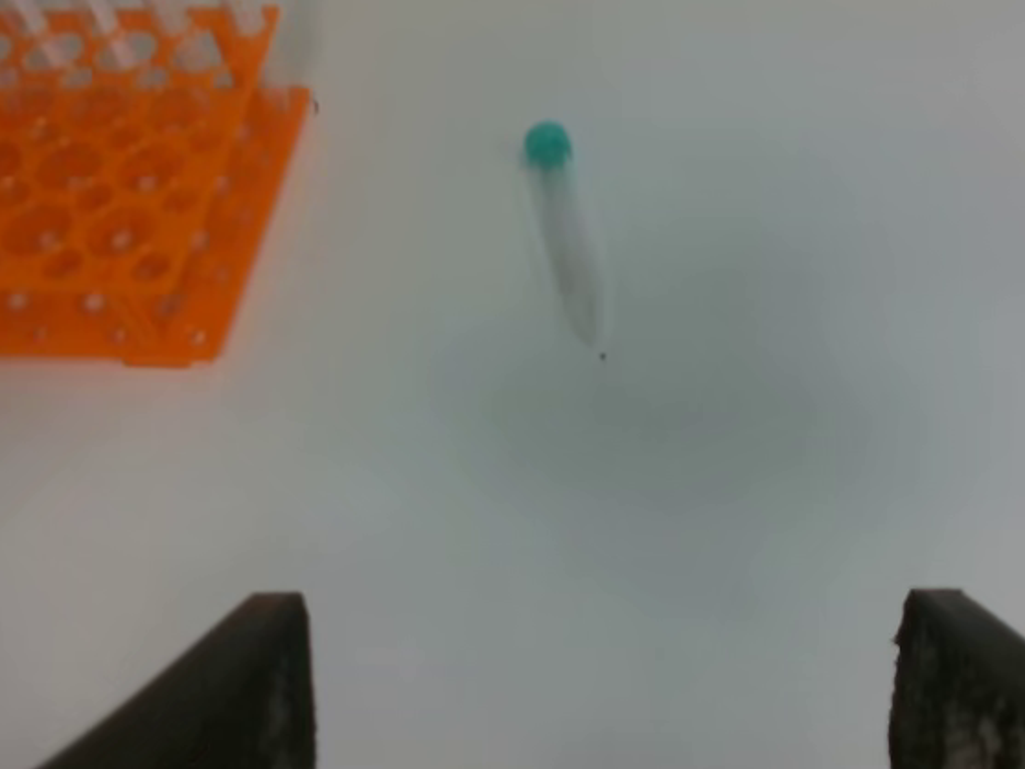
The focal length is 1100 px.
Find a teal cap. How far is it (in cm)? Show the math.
Location: (545, 144)
Endpoints: (525, 145), (571, 145)
Span in the image = 571 - 525 = 46 px
Real span ~ 2.1 cm
Depth = focal length * real span / span in the image = 1100 * 2.1 / 46 = 50.2 cm
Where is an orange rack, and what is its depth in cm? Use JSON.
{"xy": [127, 184], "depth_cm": 46.3}
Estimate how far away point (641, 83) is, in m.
0.531
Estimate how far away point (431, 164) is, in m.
0.515
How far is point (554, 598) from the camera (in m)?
0.388
